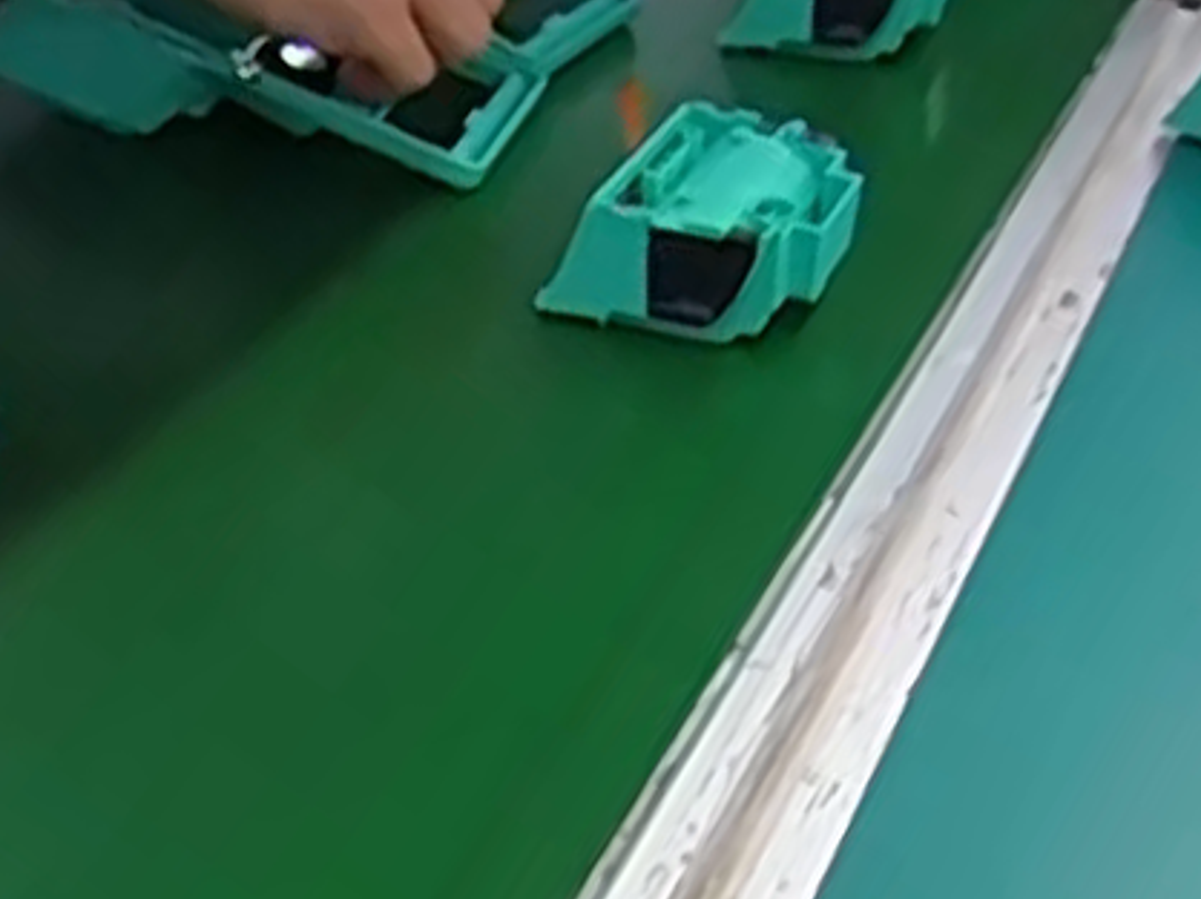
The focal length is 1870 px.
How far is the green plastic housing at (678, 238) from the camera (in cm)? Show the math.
Endpoints: (588, 201), (846, 253)
Real size ≈ 7.6 cm
Apparent size = √((846 - 588)² + (253 - 201)²) = 263 px
Distance from the camera = focal length × real size / apparent size = 1870 × 7.6 / 263 = 54.0 cm
